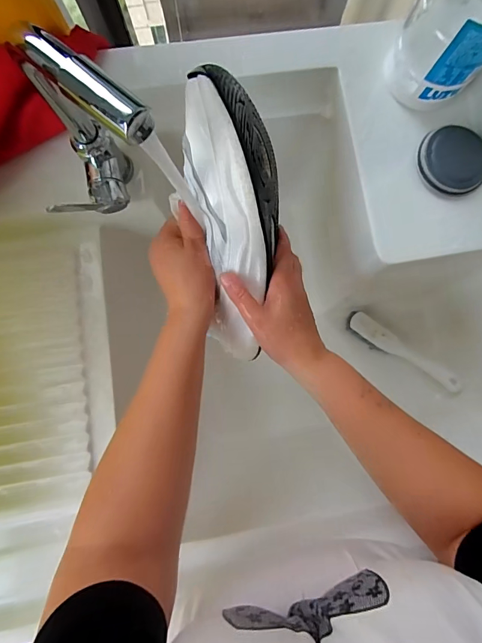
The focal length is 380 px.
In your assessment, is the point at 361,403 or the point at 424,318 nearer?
the point at 361,403

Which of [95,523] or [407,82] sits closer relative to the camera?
[95,523]

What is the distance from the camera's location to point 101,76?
0.765ft

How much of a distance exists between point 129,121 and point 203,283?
0.548ft

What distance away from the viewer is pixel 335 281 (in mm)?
645

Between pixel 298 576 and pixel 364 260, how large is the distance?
34.8cm

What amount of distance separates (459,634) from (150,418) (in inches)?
9.71

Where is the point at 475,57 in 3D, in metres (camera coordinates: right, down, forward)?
(0.224, -0.252, 0.342)

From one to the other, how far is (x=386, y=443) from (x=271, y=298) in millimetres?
173

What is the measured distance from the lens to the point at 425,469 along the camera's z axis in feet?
1.10

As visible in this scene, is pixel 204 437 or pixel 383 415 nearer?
pixel 383 415

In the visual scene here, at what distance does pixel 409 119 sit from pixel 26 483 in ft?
2.00

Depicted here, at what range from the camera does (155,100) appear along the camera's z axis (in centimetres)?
45.2

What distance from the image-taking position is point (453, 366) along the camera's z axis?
0.61 m

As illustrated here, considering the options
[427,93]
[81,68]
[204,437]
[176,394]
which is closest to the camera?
[81,68]

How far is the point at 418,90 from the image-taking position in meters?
0.40

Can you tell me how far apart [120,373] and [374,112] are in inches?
17.18

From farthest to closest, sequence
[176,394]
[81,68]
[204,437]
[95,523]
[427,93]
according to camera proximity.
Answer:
[204,437]
[427,93]
[176,394]
[95,523]
[81,68]

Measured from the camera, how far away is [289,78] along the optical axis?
1.494 feet

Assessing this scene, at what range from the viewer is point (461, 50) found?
1.112ft

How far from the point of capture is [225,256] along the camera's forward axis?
363 millimetres

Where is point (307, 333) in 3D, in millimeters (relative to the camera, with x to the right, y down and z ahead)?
(66, 12, 373)

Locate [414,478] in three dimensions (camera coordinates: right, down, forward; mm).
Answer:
(157, 142, 342)
